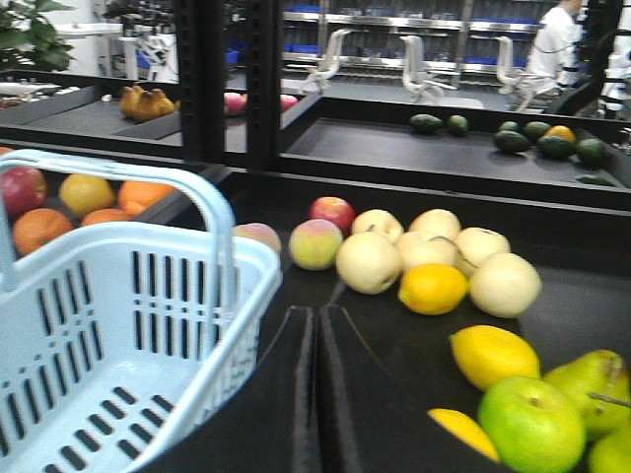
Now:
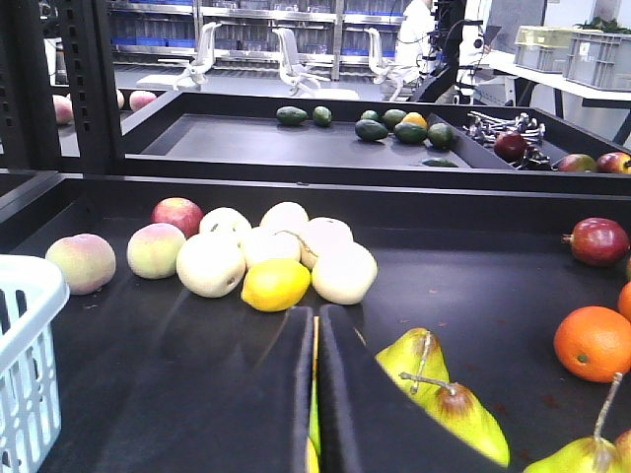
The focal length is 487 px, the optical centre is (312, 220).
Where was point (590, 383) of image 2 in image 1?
out of view
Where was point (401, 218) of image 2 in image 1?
[555, 236]
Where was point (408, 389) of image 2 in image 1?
[592, 410]
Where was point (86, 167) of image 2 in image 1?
[249, 162]
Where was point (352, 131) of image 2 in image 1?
[489, 142]
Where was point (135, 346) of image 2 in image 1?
hidden
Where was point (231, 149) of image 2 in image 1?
[368, 153]
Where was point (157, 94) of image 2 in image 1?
[298, 97]
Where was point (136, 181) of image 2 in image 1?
[293, 179]
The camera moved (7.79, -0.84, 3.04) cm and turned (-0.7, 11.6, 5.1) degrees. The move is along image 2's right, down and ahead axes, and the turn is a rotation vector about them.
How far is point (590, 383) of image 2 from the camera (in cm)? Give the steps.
In image 1: out of view, so can't triangulate
Depth ~ 51.8 cm
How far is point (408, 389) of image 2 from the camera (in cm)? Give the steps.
In image 1: (592, 410)
Lens distortion: small
Without the rotation = (592, 410) rotated by (0.7, -11.6, -5.1) degrees = (486, 367)
Disparity in x = 486 - 408 = 78 px
Pixels from centre = 486 - 312 = 174 px
Depth = (focal length * move right - pixels from centre * move ahead) / disparity = (487 * 7.79 - 174 * 3.04) / 78 = (3793.73 - 528.96) / 78 = 3264.77 / 78 = 41.9 cm
